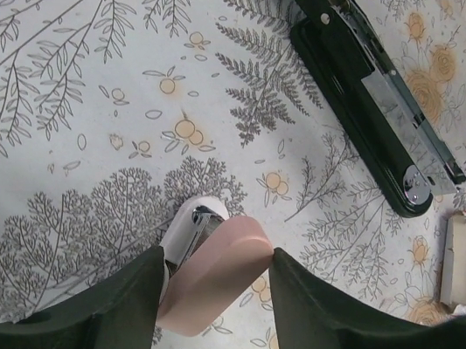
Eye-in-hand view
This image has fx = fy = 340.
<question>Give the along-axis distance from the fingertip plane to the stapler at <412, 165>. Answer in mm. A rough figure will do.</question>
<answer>83</answer>
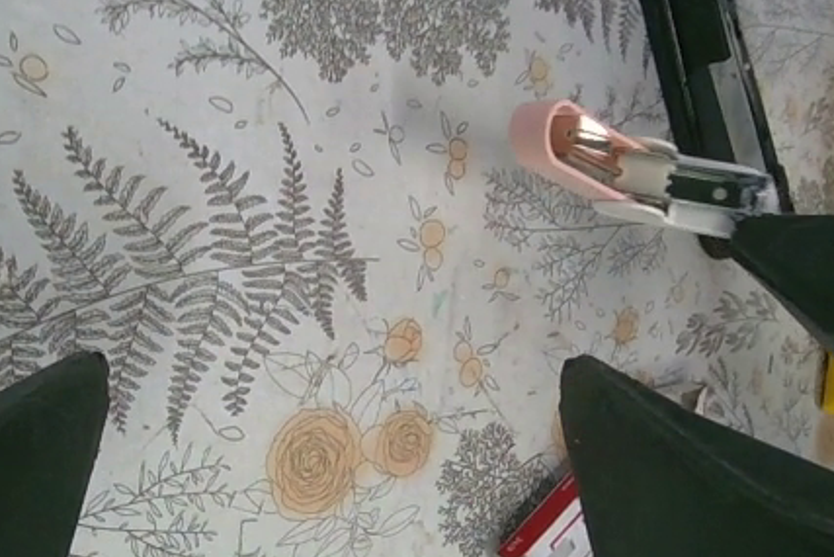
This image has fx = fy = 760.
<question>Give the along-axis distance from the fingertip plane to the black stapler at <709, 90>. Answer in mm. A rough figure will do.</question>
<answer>231</answer>
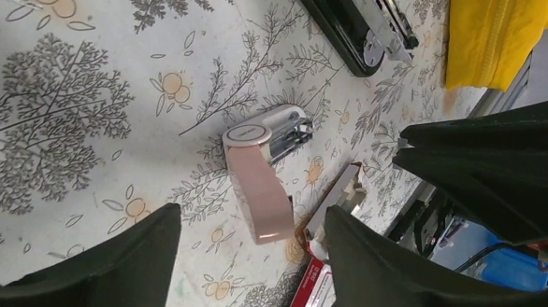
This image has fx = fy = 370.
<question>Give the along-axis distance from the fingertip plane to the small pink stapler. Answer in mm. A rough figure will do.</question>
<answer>47</answer>
